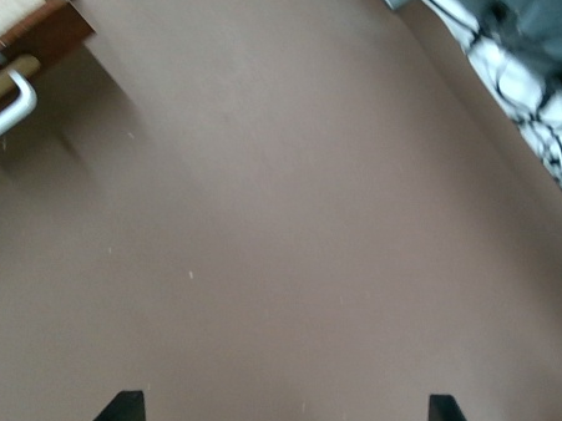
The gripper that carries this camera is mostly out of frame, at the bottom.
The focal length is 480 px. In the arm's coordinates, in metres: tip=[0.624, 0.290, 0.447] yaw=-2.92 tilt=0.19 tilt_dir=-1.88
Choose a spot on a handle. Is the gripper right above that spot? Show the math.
Handle: at (25, 104)
Going straight down, the gripper lands at: (276, 296)
Error right in the picture ≈ -0.236 m
Error up in the picture ≈ 0.196 m
Picture right, in the arm's axes = (cos(yaw), sin(yaw)) = (cos(-2.92), sin(-2.92)) = (-0.976, -0.220)
Picture up, in the arm's axes = (-sin(yaw), cos(yaw)) = (0.220, -0.976)
Move = error right · picture right + error up · picture up = -0.236 · (-0.976, -0.220) + 0.196 · (0.220, -0.976) = (0.273, -0.139) m
New position = tip + move = (0.624, 0.290) + (0.273, -0.139) = (0.897, 0.151) m
Length of the move = √(0.273² + (-0.139)²) = 0.306 m
Lined up (within 0.02 m)? 0.306 ≥ 0.02, so no
